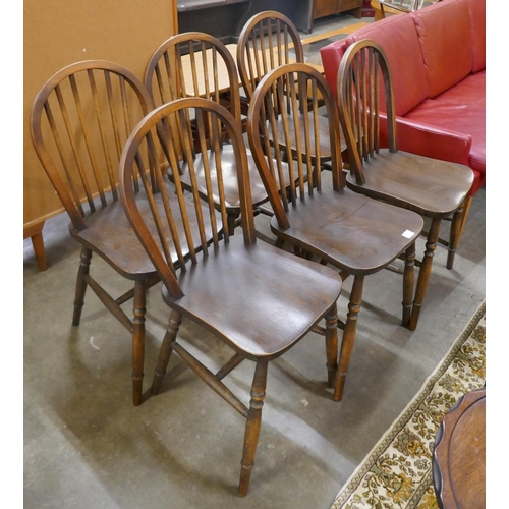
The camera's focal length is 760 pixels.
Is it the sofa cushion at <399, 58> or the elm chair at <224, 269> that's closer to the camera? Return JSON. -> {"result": "elm chair"}
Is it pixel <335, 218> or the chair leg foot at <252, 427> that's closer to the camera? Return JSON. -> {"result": "chair leg foot at <252, 427>"}
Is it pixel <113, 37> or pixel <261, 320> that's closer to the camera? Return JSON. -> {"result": "pixel <261, 320>"}
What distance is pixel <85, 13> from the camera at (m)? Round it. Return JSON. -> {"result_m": 2.3}
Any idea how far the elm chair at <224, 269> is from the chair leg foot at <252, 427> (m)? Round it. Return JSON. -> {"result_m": 0.4}
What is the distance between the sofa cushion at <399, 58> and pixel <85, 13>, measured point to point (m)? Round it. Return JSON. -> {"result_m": 1.3}
